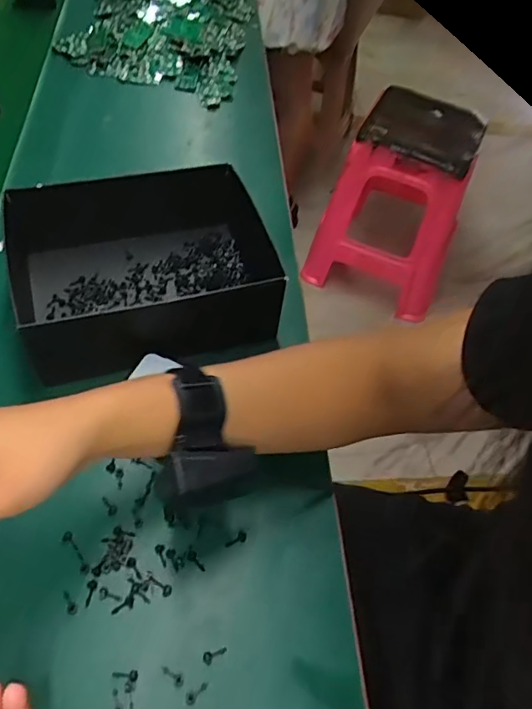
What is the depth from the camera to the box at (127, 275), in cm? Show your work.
Edge pixels: (12, 301), (277, 252)
Real span across the view: about 26.7 cm
Span in the image = sqrt((277 - 12)^2 + (301 - 252)^2) = 269 px
Focal length: about 540 px
Distance = focal length * real span / span in the image = 540 * 26.7 / 269 = 53.6 cm
